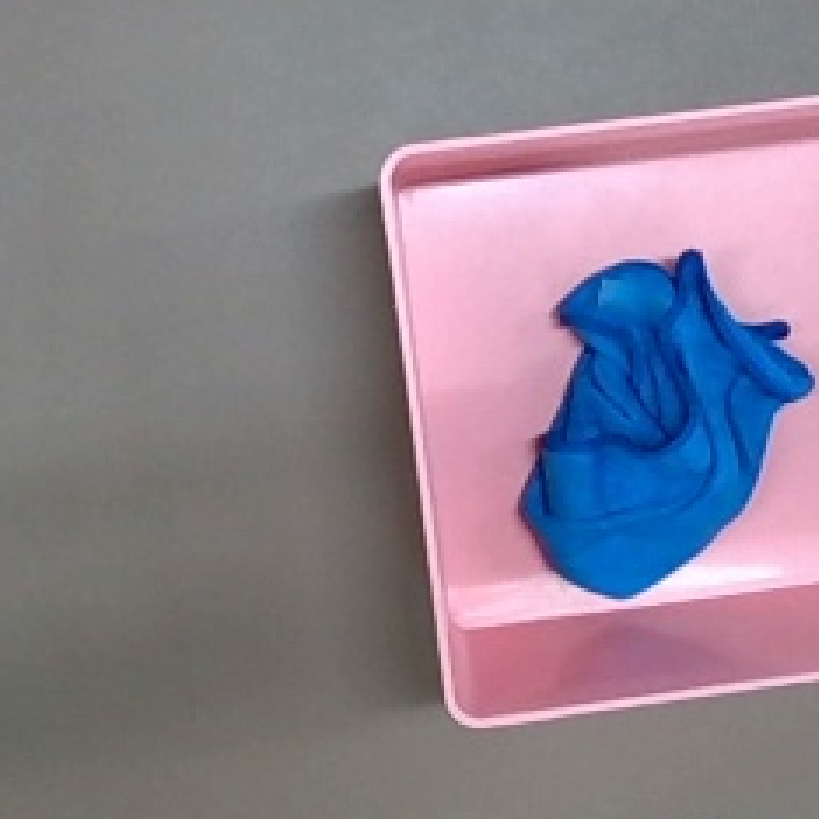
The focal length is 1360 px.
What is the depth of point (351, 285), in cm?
63.7
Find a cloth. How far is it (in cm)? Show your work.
Pixel: (652, 449)
Opposite edges: (559, 569), (715, 295)
Apparent span = √((715 − 559)² + (569 − 295)²) = 315 px
Actual span ≈ 14.7 cm
Depth = focal length × actual span ÷ apparent span = 1360 × 14.7 ÷ 315 = 63.5 cm
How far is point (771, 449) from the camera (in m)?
0.648
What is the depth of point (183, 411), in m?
0.643
